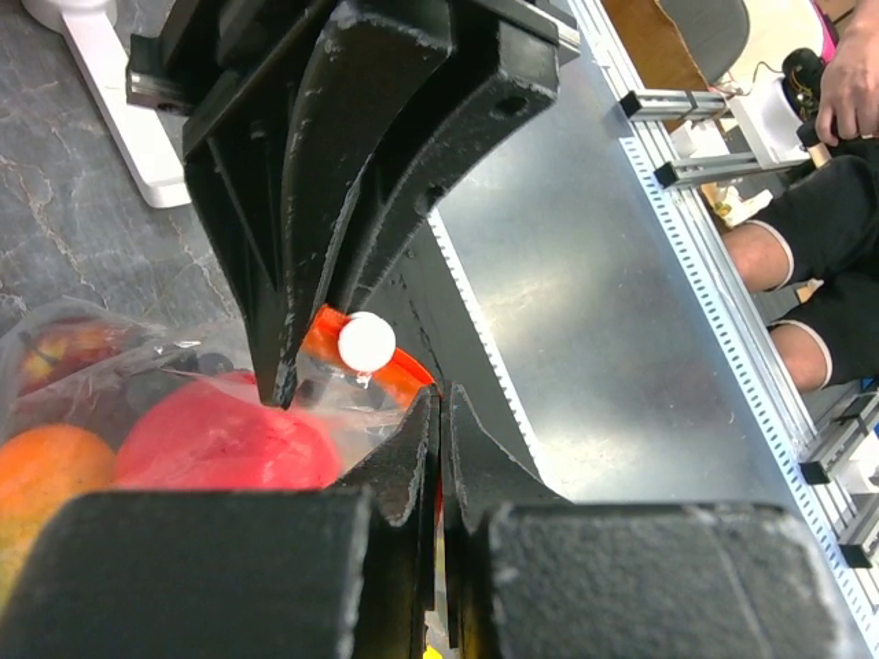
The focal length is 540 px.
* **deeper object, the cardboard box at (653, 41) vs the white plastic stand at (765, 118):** the cardboard box
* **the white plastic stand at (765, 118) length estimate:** 0.137 m
